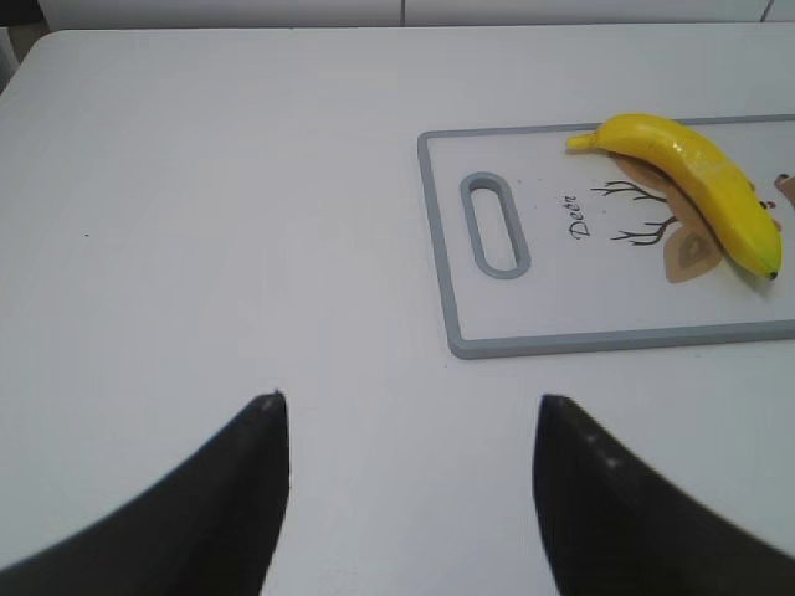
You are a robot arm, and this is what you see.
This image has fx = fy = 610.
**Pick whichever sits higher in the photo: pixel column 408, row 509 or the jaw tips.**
The jaw tips

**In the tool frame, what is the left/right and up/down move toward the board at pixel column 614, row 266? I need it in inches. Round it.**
Right 6 inches and down 3 inches

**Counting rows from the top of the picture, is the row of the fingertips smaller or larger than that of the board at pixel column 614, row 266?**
Larger

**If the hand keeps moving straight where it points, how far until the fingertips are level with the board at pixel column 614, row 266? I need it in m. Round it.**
0.31 metres

